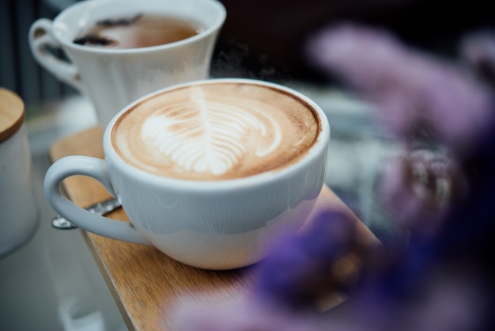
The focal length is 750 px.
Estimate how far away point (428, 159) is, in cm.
20.9
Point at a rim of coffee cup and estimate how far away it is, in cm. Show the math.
Position in the image: (226, 182)
Edges: (104, 154), (329, 139)
Size in pixels = sqrt((329 - 104)^2 + (154 - 139)^2) = 225 px
Physical size ≈ 10.2 cm
Distance from the camera = focal length * physical size / size in pixels = 750 * 10.2 / 225 = 34.0 cm
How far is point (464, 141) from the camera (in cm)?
19.3
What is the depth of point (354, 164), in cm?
48.5
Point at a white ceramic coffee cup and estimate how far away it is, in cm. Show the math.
Position in the image: (198, 204)
Edges: (51, 204), (317, 195)
Size in pixels = sqrt((317 - 51)^2 + (204 - 195)^2) = 266 px
Physical size ≈ 12.3 cm
Distance from the camera = focal length * physical size / size in pixels = 750 * 12.3 / 266 = 34.7 cm
